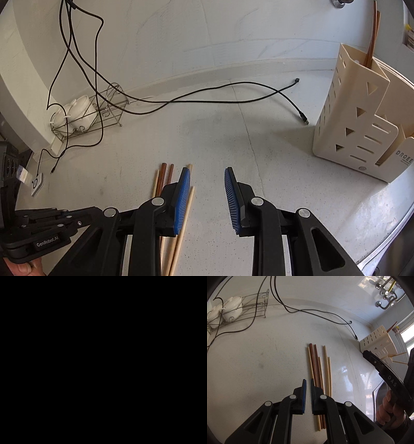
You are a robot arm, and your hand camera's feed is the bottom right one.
Q: At what distance from the camera does the counter at (272, 360) appear? Round it.
A: ~18 cm.
Q: What distance is the loose chopsticks at (318, 369) from the camera at? Round it.
A: ~22 cm.
Q: How far is pixel (338, 384) from me, looking through this camera? Round it.
A: ~22 cm.
Q: Estimate the camera's range to pixel (268, 376). Round it.
A: ~17 cm.
Q: Tell me the distance between the camera and pixel (341, 349). Round it.
A: ~28 cm.
